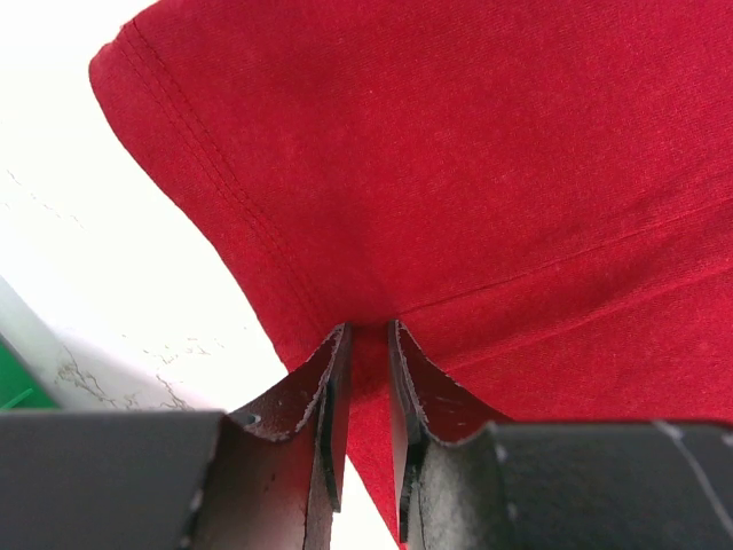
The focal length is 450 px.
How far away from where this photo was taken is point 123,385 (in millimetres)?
184

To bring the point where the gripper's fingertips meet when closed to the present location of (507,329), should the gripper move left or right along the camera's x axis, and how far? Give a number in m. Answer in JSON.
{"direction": "right", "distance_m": 0.046}

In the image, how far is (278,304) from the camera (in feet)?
0.505

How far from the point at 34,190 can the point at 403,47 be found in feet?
0.449

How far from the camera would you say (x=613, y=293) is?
0.138 metres

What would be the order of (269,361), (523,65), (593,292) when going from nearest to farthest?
(523,65) < (593,292) < (269,361)

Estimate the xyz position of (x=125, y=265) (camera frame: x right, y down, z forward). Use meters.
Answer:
(-0.090, -0.004, 0.162)

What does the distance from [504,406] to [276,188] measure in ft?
0.350

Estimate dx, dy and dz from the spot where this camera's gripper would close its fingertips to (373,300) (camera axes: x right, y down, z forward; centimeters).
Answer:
(0.2, -1.1, 0.0)

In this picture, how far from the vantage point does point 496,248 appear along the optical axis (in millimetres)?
138

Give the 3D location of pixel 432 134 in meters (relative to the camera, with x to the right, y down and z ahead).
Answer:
(0.017, -0.041, 0.128)

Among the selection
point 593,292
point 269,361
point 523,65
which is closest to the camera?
point 523,65

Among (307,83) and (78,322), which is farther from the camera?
(78,322)

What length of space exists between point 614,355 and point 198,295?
0.473 ft

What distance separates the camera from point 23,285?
6.82 inches

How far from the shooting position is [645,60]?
11.5 centimetres

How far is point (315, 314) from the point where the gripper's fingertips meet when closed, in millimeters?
19

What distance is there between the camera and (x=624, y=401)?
15.1 centimetres

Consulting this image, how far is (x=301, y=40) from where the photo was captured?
4.77 inches

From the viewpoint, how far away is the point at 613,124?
12.2cm

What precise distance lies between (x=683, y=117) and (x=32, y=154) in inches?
7.97

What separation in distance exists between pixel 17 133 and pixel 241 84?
0.085m

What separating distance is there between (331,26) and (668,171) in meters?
0.101

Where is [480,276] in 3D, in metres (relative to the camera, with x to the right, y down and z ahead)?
(0.034, 0.000, 0.142)

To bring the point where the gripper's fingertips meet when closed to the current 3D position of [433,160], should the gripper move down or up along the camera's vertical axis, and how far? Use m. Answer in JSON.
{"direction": "up", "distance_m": 0.052}

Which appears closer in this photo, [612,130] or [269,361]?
[612,130]
